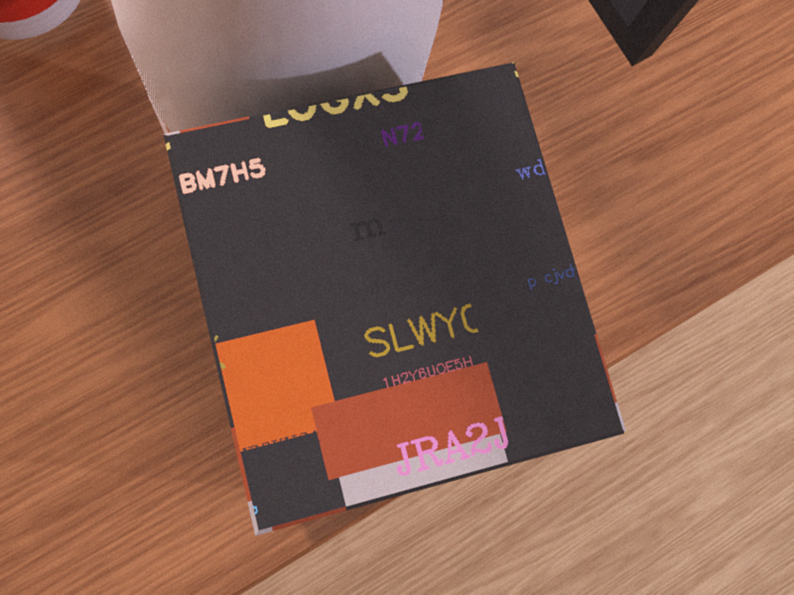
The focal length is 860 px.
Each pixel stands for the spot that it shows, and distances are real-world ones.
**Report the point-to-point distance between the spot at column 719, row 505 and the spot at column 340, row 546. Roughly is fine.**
The real-world distance between the spot at column 719, row 505 and the spot at column 340, row 546 is approximately 55 centimetres.

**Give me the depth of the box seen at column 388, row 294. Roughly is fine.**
The camera is separated from the box seen at column 388, row 294 by 16 centimetres.

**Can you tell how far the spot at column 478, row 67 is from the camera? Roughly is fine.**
The spot at column 478, row 67 appears at a camera distance of 40 centimetres.

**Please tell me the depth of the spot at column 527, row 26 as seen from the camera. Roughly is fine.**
The spot at column 527, row 26 lies at roughly 41 centimetres from the camera.

